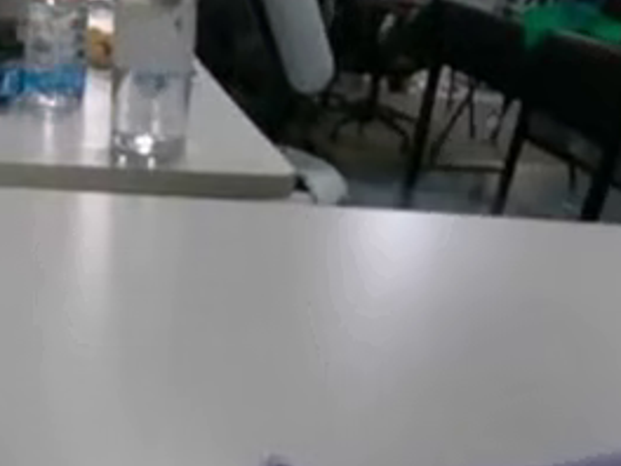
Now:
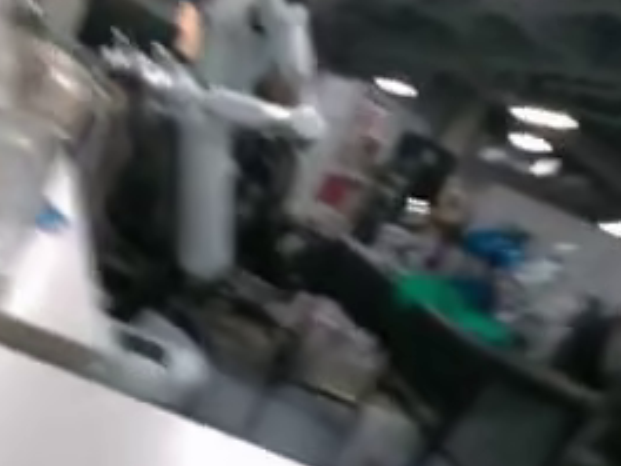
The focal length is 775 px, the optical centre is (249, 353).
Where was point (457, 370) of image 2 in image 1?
[613, 91]
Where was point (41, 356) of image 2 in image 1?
[239, 201]
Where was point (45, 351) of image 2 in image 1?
[242, 195]
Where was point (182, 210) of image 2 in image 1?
[274, 29]
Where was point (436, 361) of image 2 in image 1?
[585, 89]
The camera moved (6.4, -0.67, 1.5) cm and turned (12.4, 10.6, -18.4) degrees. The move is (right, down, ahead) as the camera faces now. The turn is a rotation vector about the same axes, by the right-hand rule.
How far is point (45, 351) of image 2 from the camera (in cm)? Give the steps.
Match in image 1: (242, 195)
Lens distortion: small
With the camera's turn undone = (242, 195) rotated by (-12.4, -10.6, 18.4) degrees = (124, 344)
Disparity in x = 124 - 45 = 79 px
Pixels from centre = 124 - 249 = -125 px
Depth = (focal length × move right - pixels from centre × move ahead) / disparity = (775 × 6.4 - (-125) × 1.5) / 79 = (4960 - (-187.5)) / 79 = 5147.5 / 79 = 65.2 cm
